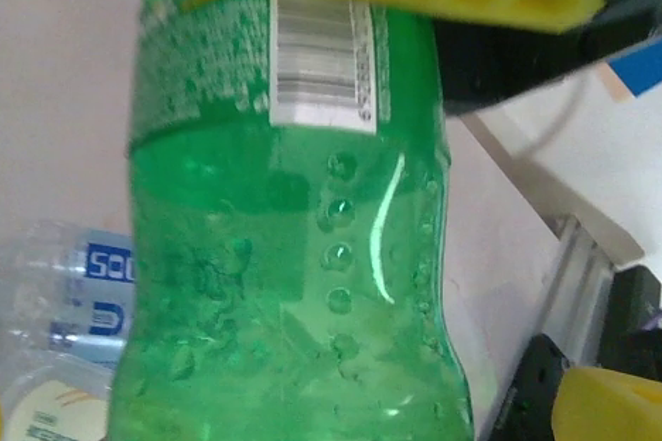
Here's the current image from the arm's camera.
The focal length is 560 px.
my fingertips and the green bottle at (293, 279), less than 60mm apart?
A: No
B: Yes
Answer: B: Yes
